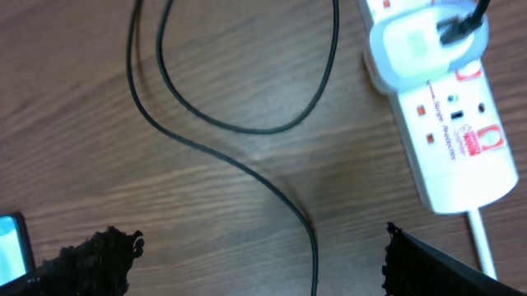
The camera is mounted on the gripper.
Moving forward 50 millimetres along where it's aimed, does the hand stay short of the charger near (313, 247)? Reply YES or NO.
YES.
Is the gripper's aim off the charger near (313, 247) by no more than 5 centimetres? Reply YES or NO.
NO.
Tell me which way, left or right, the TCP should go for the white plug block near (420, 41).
Right for the white plug block near (420, 41).
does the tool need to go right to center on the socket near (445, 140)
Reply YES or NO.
YES.
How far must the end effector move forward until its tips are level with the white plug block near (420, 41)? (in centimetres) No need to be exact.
Estimated 11 centimetres.
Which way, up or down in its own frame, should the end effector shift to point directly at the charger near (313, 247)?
For pointing at the charger near (313, 247), the required vertical shift in the gripper frame is down.
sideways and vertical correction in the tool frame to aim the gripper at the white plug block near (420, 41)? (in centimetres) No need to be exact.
The gripper should go 10 centimetres to the right and 6 centimetres up.
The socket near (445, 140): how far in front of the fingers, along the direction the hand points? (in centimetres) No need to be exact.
Estimated 11 centimetres.
